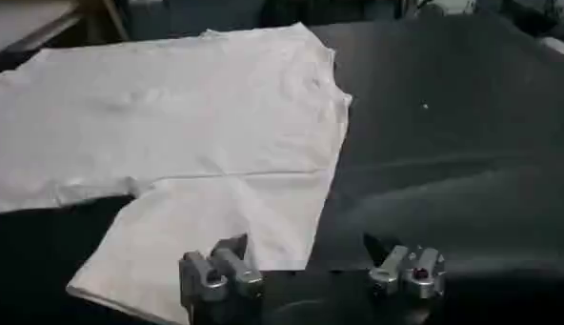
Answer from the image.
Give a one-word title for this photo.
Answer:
Laundry
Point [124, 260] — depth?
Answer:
25.8 centimeters.
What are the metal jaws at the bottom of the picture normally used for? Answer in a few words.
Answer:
Gripping and holding things
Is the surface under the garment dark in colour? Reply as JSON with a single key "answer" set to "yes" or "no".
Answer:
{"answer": "yes"}
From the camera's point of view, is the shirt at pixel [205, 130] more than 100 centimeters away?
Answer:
No.
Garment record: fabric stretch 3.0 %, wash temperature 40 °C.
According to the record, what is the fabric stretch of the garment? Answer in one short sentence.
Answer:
The garment's fabric stretch is 3.0 %.
